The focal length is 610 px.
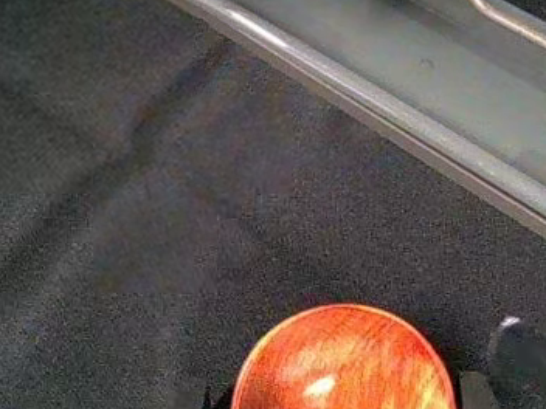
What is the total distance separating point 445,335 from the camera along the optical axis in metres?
0.198

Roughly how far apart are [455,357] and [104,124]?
149 mm

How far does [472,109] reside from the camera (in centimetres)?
21.4

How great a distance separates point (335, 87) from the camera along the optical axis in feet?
0.723

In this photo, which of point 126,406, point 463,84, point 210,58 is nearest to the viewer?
point 126,406

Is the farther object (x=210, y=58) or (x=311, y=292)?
(x=210, y=58)

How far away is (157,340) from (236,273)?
3.4 centimetres

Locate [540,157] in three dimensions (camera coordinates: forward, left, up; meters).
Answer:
(0.205, -0.091, 0.016)

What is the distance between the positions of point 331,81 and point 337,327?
3.54 inches

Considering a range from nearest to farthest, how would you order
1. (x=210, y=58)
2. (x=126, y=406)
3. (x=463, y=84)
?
(x=126, y=406)
(x=463, y=84)
(x=210, y=58)

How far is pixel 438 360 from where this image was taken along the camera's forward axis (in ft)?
0.559

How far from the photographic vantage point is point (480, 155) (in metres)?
0.202

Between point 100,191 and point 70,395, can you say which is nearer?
point 70,395

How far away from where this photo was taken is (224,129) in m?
0.228

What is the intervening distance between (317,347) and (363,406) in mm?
20

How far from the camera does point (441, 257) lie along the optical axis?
0.206 meters

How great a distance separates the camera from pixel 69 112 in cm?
23.4

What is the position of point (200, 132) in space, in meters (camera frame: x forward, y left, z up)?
(0.228, 0.027, 0.027)

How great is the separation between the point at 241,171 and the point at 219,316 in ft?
0.172

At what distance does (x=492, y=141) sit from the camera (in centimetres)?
20.9

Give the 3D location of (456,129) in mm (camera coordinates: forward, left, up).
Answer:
(212, -65, 27)

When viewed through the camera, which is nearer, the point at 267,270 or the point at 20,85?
the point at 267,270

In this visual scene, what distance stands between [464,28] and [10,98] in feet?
0.582
